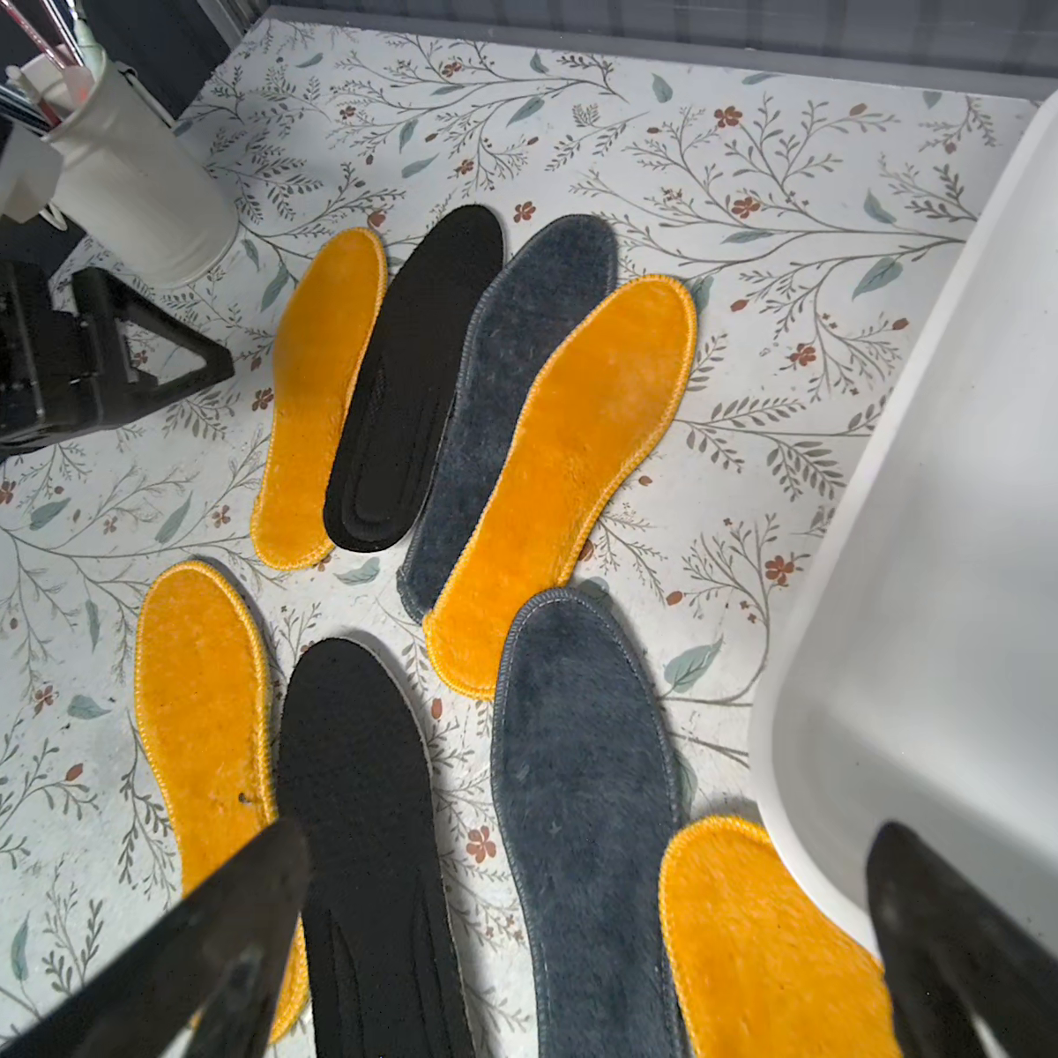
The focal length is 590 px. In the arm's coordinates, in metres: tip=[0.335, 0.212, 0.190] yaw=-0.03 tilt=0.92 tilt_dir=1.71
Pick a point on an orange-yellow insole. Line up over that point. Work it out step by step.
Orange-yellow insole: pixel (608, 387)
Going straight down, the gripper lands at: (677, 833)
Gap right in the picture ≈ -0.026 m
Gap up in the picture ≈ 0.204 m
Picture right, in the arm's axes = (cos(yaw), sin(yaw)) = (cos(-0.03), sin(-0.03)) = (1.000, -0.030)
Picture up, in the arm's axes = (-sin(yaw), cos(yaw)) = (0.030, 1.000)
Move = gap right × picture right + gap up × picture up = -0.026 × (1.000, -0.030) + 0.204 × (0.030, 1.000) = (-0.020, 0.205) m
New position = tip + move = (0.335, 0.212) + (-0.020, 0.205) = (0.315, 0.417) m
Distance to move = √((-0.020)² + 0.205²) = 0.206 m
Already lined up (within 0.02 m)? 0.206 ≥ 0.02, so no
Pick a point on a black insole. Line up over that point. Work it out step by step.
Black insole: pixel (408, 372)
Going straight down, the gripper lands at: (677, 833)
Gap right in the picture ≈ -0.153 m
Gap up in the picture ≈ 0.239 m
Picture right, in the arm's axes = (cos(yaw), sin(yaw)) = (cos(-0.03), sin(-0.03)) = (1.000, -0.030)
Picture up, in the arm's axes = (-sin(yaw), cos(yaw)) = (0.030, 1.000)
Move = gap right × picture right + gap up × picture up = -0.153 × (1.000, -0.030) + 0.239 × (0.030, 1.000) = (-0.146, 0.244) m
New position = tip + move = (0.335, 0.212) + (-0.146, 0.244) = (0.189, 0.456) m
Distance to move = √((-0.146)² + 0.244²) = 0.284 m
Already lined up (within 0.02 m)? 0.284 ≥ 0.02, so no
